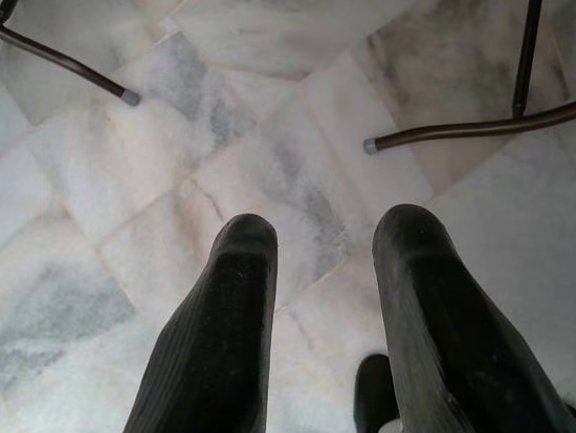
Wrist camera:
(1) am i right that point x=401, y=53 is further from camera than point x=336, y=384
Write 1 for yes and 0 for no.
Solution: 1
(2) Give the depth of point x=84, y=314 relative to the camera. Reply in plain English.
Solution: That's 70.7cm.
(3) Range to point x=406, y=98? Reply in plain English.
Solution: Its depth is about 72.8cm.
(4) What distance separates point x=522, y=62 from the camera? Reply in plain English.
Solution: I'd say 58.1cm.
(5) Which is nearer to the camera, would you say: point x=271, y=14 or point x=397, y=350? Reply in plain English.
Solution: Point x=397, y=350 is the nearer one.
